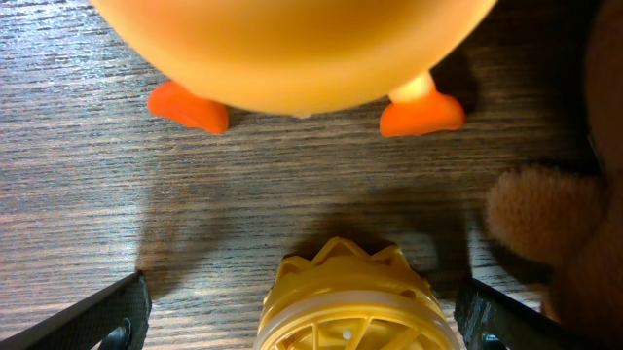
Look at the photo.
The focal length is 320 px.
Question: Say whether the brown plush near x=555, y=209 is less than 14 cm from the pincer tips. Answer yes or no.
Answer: Yes

